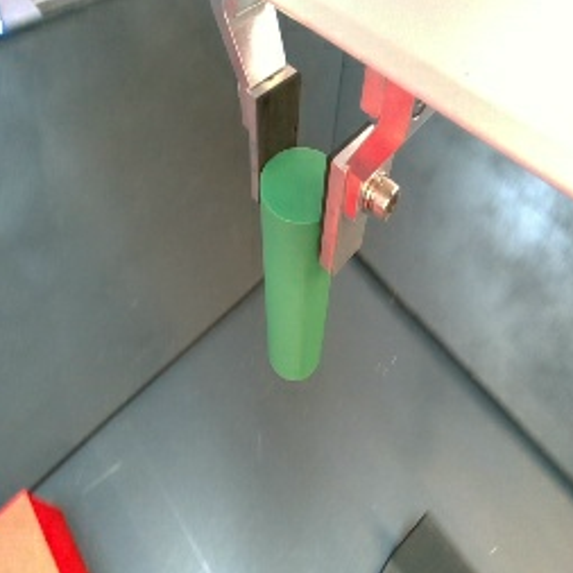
(1) Point (399, 334) is how far from the camera? Use centimetres.
Solution: 35.3 cm
(2) Point (413, 313) is how far from the camera? Use centimetres.
Solution: 35.7 cm
(3) Point (540, 302) is how far from the camera? Use centimetres.
Solution: 30.7 cm
(4) Point (435, 454) is how far from the camera? Use centimetres.
Solution: 30.5 cm
(5) Point (408, 69) is how far from the camera? Use centimetres.
Solution: 7.1 cm
(6) Point (225, 250) is how far from the camera? Use centimetres.
Solution: 33.2 cm
(7) how far away is point (408, 69) from point (413, 313)
Use centimetres.
Solution: 30.9 cm
(8) From the camera's point of view, is point (510, 467) more than 20 cm away?
Solution: yep
